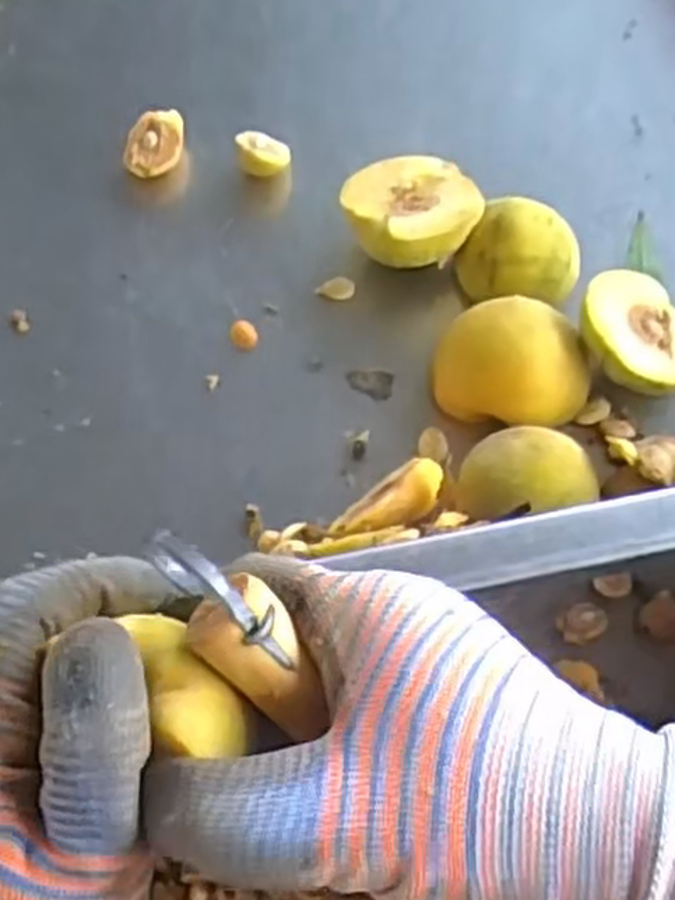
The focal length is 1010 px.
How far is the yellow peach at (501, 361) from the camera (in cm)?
41.6
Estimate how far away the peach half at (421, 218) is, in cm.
45.4
